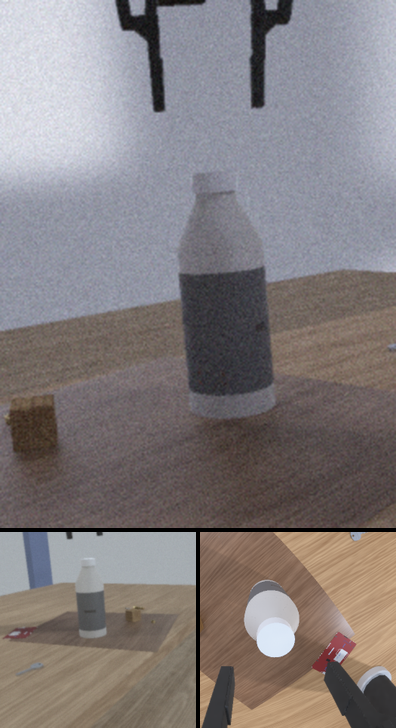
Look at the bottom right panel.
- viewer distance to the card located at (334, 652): 14 inches
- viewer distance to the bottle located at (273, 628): 5 inches
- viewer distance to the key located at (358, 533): 11 inches
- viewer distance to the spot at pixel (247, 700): 14 inches
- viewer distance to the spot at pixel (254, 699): 14 inches
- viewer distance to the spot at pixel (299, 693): 15 inches
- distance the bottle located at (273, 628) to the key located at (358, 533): 9 inches
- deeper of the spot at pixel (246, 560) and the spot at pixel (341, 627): The spot at pixel (341, 627)
